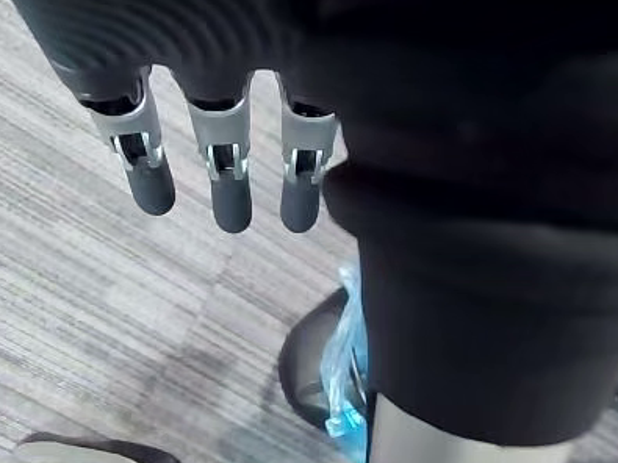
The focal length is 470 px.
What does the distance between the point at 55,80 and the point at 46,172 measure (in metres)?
0.128

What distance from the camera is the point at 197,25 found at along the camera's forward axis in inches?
2.85

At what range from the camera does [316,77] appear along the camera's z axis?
0.064m

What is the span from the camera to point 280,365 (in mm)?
612

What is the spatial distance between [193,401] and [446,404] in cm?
55.6

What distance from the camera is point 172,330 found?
0.584m

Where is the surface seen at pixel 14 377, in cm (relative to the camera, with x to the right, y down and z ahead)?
(-32.8, 16.3, 51.4)

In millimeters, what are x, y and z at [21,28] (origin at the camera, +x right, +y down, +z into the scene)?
(-368, -254, 648)

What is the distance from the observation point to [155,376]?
55.9 cm

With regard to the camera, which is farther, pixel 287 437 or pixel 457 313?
pixel 287 437

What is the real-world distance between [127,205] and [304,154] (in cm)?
53.7

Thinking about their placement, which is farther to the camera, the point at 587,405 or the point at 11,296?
the point at 11,296

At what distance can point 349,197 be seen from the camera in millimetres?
65

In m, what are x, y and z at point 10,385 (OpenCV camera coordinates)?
(-0.331, 0.171, 0.510)

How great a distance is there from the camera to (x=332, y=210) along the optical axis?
0.072 meters

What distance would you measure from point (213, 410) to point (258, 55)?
1.849 feet

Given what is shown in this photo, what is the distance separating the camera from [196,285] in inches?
24.10

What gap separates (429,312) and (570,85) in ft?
0.099

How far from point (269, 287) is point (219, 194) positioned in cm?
48.4

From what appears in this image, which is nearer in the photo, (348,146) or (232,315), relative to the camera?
(348,146)

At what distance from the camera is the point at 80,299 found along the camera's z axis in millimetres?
562
